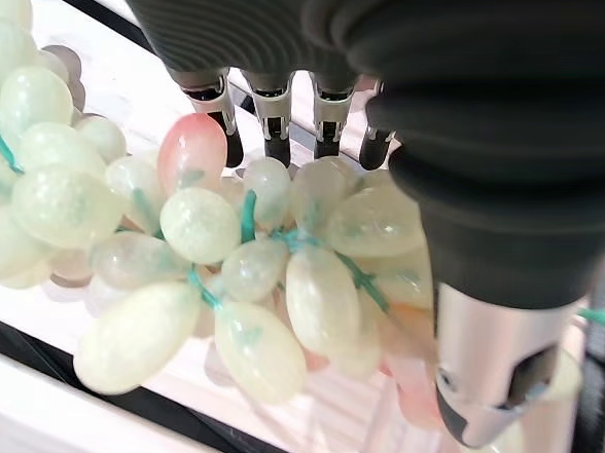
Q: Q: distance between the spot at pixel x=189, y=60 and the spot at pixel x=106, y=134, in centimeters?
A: 7.7 centimeters
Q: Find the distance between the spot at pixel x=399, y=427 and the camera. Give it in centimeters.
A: 14.9 centimeters
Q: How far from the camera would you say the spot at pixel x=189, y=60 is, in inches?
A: 3.3 inches
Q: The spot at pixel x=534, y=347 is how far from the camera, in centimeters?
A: 6.3 centimeters
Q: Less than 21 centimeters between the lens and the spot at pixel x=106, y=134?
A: yep
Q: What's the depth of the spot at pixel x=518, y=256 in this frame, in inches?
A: 2.1 inches
